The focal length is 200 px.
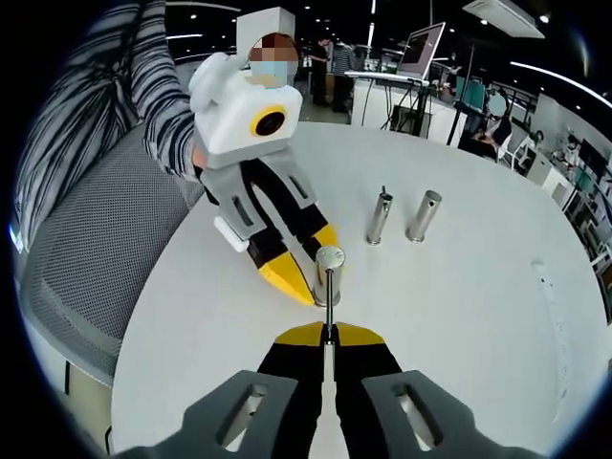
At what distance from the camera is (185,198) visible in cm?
28.2

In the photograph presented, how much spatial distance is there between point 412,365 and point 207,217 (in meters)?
0.299

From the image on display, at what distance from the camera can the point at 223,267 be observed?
0.201 metres

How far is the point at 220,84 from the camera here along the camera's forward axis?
0.308 feet

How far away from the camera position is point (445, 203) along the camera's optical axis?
11.36 inches

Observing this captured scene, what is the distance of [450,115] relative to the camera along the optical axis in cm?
138.2

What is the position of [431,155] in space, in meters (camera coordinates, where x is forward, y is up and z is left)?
(0.422, 0.196, -0.283)

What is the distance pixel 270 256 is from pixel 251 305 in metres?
0.068

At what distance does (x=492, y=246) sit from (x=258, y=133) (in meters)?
0.340

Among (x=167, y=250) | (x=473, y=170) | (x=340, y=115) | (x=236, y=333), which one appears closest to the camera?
(x=236, y=333)

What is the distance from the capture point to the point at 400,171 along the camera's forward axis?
347 mm

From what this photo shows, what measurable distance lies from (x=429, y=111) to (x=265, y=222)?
6.854 feet

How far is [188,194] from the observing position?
0.947 feet

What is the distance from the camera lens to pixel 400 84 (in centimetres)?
48.3

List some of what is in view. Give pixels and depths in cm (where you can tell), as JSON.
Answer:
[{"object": "thin cotter pin", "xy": [330, 299]}, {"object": "upright metal pin", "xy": [327, 271], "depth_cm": 13.1}]

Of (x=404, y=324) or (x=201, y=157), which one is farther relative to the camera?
(x=404, y=324)

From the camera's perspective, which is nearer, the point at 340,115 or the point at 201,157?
the point at 201,157

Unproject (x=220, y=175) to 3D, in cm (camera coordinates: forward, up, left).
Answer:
(13.8, 4.5, 7.5)
